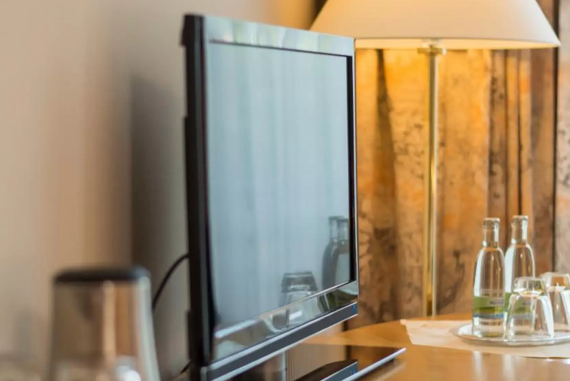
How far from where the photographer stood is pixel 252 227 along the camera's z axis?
1.47 meters

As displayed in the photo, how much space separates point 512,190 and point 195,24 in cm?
176

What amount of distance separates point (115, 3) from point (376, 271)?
163cm

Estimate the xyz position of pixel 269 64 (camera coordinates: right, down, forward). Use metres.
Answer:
(-0.02, -0.18, 1.57)

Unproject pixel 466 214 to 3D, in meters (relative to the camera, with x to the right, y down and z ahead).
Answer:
(0.47, 0.06, 2.88)

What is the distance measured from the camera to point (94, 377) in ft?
3.19

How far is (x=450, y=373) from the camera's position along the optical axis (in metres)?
1.77

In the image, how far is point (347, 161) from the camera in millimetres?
1960

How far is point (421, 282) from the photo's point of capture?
287cm

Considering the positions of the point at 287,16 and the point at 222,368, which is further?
the point at 287,16

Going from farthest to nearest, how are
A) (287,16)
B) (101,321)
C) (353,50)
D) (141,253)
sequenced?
(287,16) → (353,50) → (141,253) → (101,321)

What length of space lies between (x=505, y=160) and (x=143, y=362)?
199cm

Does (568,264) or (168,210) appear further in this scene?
(568,264)

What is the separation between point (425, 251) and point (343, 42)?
84 centimetres

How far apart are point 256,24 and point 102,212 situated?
0.33 m

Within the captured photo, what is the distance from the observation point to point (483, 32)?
7.41 ft

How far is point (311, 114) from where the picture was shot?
1759 millimetres

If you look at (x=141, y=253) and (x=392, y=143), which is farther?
(x=392, y=143)

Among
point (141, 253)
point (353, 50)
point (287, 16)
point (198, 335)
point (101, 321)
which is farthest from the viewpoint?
point (287, 16)

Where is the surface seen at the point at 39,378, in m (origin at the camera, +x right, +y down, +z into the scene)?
(-0.22, 0.17, 0.99)

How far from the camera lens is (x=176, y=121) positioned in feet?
5.65

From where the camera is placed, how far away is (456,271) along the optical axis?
2904 millimetres

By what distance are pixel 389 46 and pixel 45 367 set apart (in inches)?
62.5
